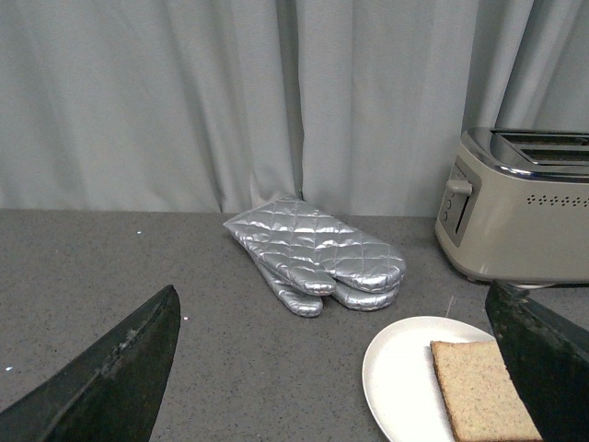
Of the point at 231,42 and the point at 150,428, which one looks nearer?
the point at 150,428

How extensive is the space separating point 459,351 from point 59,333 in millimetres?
470

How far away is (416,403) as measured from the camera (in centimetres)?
37.7

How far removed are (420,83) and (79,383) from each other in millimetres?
597

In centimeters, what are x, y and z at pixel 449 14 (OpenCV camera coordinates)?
(21.4, -29.2, 50.0)

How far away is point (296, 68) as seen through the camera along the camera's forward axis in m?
0.56

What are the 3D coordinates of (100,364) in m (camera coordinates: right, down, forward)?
(-0.036, 0.026, 0.068)

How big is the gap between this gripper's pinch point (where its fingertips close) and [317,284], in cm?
35.7

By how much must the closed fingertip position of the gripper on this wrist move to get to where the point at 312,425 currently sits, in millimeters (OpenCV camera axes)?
(8, 175, 253)

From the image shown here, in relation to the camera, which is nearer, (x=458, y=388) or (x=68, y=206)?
(x=458, y=388)

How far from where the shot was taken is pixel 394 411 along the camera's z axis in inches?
14.50

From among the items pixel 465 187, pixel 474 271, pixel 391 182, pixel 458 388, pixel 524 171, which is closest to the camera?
pixel 458 388

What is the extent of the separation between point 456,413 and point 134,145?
599 millimetres

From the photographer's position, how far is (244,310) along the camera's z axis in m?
0.48

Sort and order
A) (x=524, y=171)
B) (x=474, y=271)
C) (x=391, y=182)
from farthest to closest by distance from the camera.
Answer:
(x=391, y=182), (x=474, y=271), (x=524, y=171)

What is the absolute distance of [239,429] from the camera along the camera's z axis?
349mm

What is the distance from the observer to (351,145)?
61.7 cm

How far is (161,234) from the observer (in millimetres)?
625

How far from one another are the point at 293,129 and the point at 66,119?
37.1 cm

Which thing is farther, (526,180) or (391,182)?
(391,182)

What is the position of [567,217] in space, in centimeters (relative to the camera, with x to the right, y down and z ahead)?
(34.3, -1.1, 45.7)

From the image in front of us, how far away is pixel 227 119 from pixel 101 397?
588 mm

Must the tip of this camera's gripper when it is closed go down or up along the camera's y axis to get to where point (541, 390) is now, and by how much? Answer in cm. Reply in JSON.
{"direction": "down", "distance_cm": 1.8}

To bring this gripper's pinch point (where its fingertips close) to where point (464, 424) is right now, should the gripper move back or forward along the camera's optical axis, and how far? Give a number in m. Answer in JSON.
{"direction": "forward", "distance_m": 0.245}

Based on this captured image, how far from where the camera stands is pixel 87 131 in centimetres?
60.6

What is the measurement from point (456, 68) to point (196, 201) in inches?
18.87

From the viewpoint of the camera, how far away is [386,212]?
2.275ft
